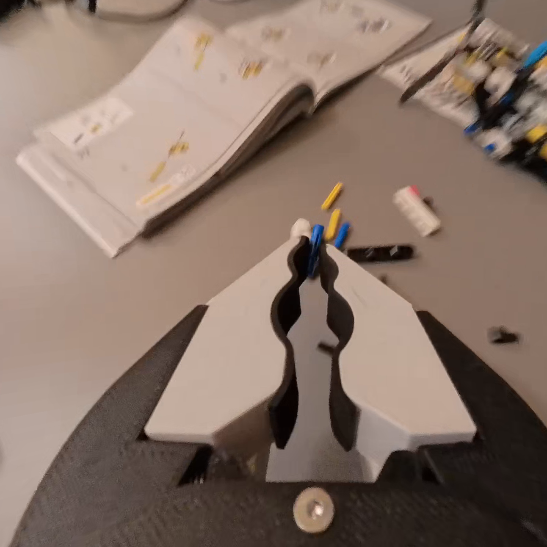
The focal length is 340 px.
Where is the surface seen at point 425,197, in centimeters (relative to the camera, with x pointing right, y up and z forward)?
(11.2, 5.5, 23.4)

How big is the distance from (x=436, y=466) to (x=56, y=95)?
37.9 centimetres

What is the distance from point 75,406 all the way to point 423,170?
26.5 centimetres

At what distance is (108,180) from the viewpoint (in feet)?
0.832

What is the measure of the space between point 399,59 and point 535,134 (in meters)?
0.166

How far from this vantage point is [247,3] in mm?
378

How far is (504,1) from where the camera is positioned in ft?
1.159

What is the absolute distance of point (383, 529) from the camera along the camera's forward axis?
4.6cm

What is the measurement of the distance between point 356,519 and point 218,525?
2.0 cm

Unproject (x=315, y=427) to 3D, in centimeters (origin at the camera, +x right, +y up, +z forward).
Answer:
(2.3, -7.8, 17.0)

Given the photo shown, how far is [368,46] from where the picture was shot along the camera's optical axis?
0.324m

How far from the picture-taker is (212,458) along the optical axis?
6.2cm

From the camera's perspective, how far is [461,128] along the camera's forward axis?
0.865 feet

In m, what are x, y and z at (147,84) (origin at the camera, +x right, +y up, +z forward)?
(-0.093, 0.148, 0.287)

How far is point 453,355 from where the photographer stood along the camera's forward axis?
0.075m

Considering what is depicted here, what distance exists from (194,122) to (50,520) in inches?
10.08

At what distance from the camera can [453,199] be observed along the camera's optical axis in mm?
231
